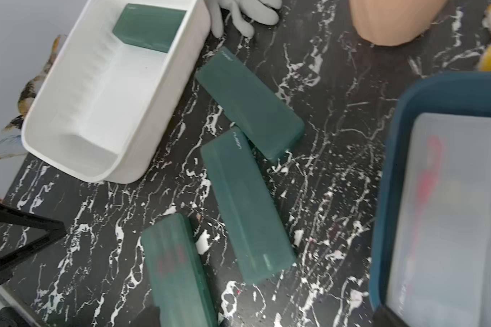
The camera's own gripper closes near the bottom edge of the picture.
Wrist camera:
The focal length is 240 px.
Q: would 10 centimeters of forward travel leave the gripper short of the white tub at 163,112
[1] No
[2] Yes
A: 2
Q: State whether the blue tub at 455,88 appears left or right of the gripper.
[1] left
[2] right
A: 2
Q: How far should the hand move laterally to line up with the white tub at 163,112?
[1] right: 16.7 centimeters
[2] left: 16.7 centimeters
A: 2
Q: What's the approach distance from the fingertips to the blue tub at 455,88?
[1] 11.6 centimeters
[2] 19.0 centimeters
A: 2
